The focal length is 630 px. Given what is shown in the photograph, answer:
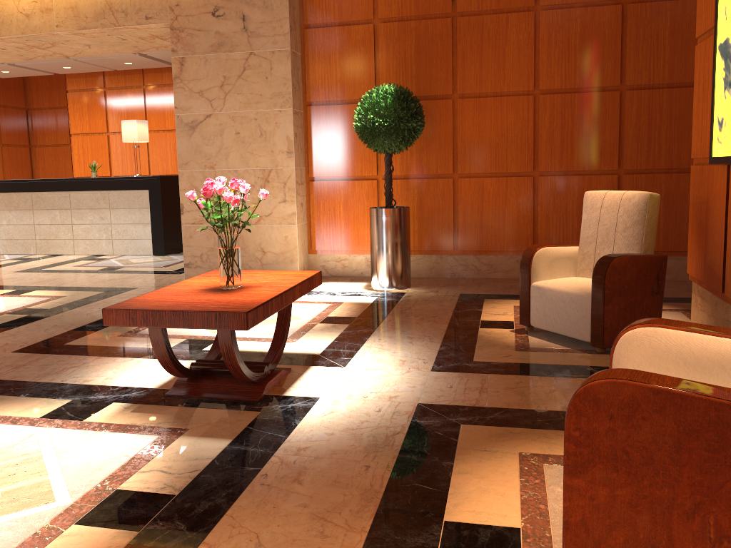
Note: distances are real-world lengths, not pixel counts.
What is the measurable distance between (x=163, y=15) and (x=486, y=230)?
13.4 ft

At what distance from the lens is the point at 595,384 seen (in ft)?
5.40

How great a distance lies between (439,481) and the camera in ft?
7.61

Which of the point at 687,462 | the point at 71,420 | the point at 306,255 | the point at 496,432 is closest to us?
the point at 687,462

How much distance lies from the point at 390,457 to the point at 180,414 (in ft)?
3.64

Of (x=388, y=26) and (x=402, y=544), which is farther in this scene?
(x=388, y=26)

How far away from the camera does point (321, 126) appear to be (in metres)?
6.76

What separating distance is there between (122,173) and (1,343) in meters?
7.75

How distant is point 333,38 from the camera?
6615mm

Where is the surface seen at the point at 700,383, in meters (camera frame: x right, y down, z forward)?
(0.84, 0.34, 1.59)

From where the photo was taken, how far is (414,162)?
21.6 feet

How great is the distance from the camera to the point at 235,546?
195 centimetres

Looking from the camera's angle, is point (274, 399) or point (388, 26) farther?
point (388, 26)

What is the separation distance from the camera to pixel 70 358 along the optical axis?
13.2 feet

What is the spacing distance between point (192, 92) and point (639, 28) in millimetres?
4495

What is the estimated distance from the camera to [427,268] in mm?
6737

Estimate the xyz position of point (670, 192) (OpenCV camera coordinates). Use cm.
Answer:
(294, -54, 609)

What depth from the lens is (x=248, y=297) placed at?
3.13m

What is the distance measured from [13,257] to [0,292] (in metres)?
3.35

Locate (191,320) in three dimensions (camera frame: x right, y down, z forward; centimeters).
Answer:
(-78, 32, 285)

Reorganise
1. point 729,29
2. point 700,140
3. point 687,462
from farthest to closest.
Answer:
point 700,140 → point 729,29 → point 687,462

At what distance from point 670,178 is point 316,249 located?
364 cm

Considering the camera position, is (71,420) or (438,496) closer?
(438,496)
